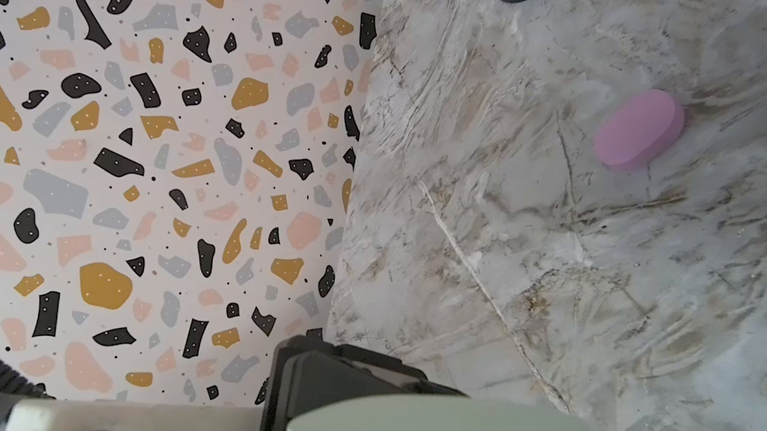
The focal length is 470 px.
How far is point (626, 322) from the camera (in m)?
0.354
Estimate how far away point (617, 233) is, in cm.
37.0
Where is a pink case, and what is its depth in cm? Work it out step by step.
Location: (644, 124)
Edges: (619, 106), (657, 155)
Apparent size = √((657 − 619)² + (155 − 106)²) = 62 px
True size ≈ 4.5 cm
Depth = focal length × true size ÷ apparent size = 470 × 4.5 ÷ 62 = 34.1 cm
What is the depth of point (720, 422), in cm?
29.7
